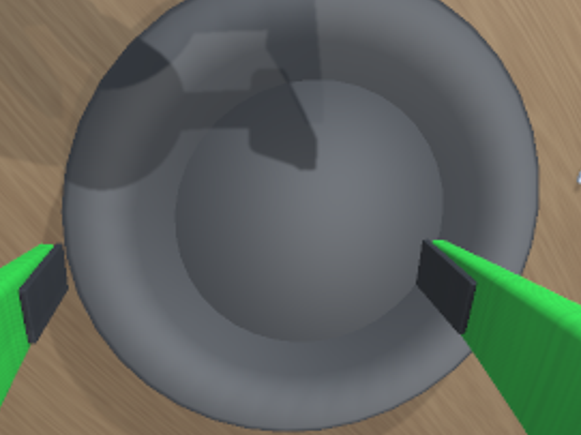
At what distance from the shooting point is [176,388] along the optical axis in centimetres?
23.1

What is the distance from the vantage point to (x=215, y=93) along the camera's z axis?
0.201 meters

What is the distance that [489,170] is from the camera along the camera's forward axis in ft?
0.743

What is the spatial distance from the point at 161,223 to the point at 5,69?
10.9cm

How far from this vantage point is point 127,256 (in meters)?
0.213

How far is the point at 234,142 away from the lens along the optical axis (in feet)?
0.697

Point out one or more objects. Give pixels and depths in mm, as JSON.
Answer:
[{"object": "plate", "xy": [294, 193], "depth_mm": 224}]

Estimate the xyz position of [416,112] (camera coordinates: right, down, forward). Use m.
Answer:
(0.062, -0.049, 0.219)

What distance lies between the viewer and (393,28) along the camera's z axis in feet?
0.645

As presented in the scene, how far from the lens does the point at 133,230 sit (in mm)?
211

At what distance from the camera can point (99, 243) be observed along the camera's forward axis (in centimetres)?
20.5

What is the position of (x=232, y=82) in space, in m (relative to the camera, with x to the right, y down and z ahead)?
(-0.025, -0.060, 0.201)
